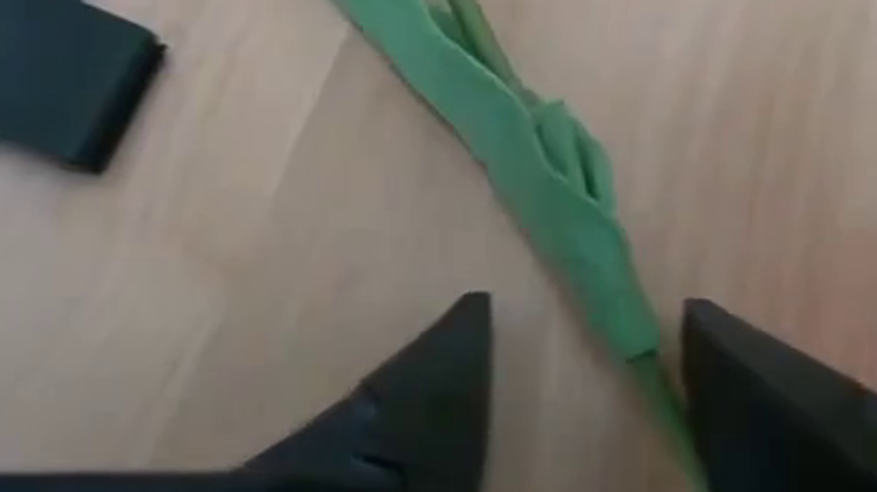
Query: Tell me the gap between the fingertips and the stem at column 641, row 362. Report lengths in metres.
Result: ~0.017 metres
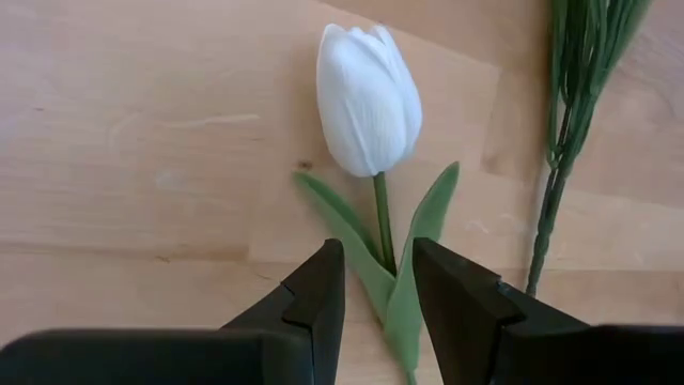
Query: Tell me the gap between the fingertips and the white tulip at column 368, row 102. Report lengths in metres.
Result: ~0.049 metres
